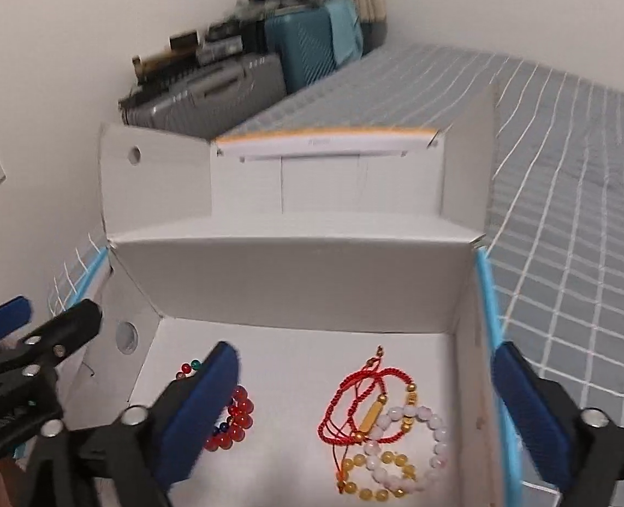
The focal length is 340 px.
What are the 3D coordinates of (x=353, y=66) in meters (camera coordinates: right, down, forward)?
(0.112, -0.596, 0.952)

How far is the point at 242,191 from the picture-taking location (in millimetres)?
483

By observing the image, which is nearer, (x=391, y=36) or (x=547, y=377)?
(x=547, y=377)

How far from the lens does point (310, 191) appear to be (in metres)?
0.461

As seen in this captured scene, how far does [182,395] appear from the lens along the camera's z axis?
82 mm

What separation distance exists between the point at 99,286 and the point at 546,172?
26.17 inches

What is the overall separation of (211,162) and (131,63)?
0.613m

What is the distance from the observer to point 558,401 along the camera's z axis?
6.3cm

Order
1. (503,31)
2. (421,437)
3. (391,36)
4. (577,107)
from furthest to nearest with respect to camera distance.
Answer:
1. (391,36)
2. (503,31)
3. (577,107)
4. (421,437)

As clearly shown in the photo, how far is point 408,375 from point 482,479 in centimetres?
12.1

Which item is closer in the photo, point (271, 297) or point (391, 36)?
point (271, 297)

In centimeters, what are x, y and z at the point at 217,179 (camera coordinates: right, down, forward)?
(-14.7, -11.0, 49.0)

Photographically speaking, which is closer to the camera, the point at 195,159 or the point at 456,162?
the point at 456,162

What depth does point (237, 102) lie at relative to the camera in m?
0.820

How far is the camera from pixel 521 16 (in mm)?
722

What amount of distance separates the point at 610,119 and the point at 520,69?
0.330m

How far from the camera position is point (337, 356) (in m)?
0.297

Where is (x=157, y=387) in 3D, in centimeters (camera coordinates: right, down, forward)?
(-16.4, 13.4, 30.2)

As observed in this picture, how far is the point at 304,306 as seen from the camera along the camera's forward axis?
0.977 ft

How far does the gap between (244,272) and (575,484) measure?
266 millimetres

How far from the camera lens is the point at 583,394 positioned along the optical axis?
0.207 meters

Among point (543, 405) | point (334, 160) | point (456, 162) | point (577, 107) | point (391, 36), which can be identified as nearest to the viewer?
point (543, 405)

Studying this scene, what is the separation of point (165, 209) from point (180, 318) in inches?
5.12
